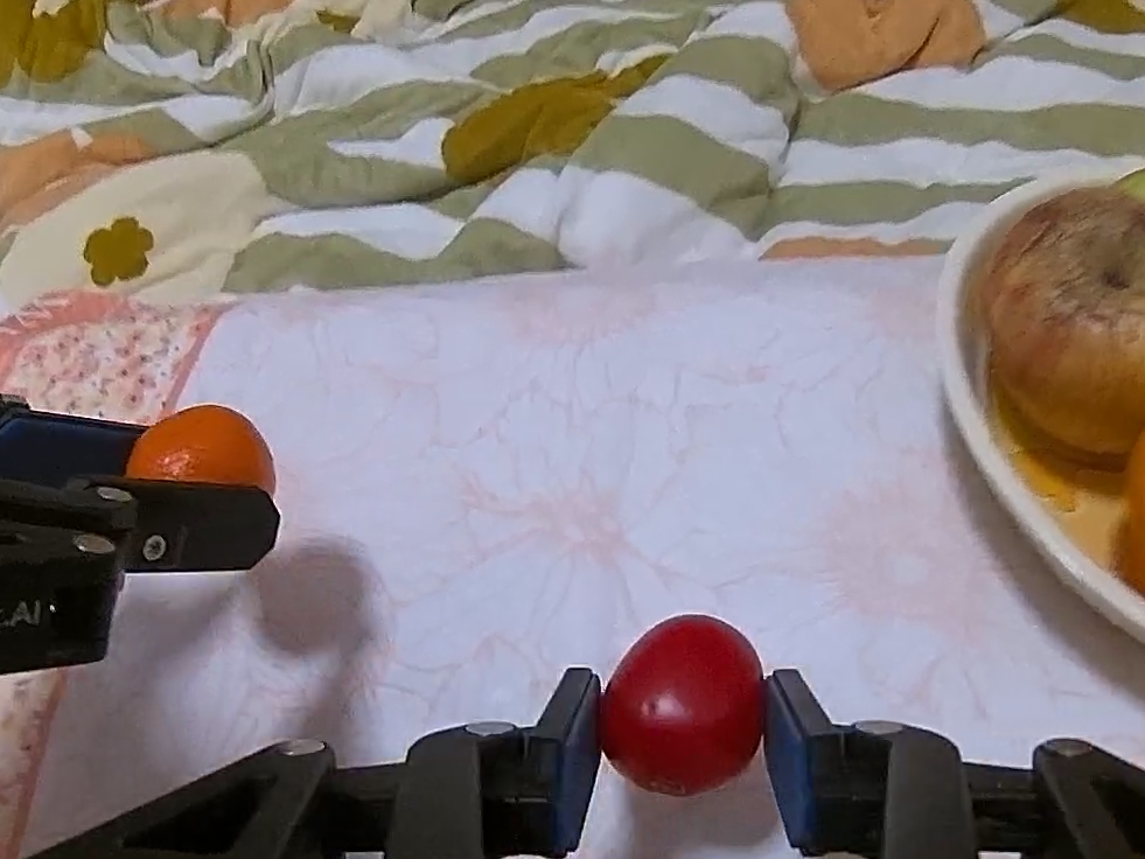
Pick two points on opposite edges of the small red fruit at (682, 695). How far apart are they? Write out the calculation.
Physical size ≈ 3.0 cm
Edges: (682, 615), (682, 796)
Apparent size = 796 - 615 = 181 px
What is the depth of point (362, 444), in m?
0.260
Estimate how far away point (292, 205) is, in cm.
64.7
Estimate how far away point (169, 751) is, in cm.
20.1
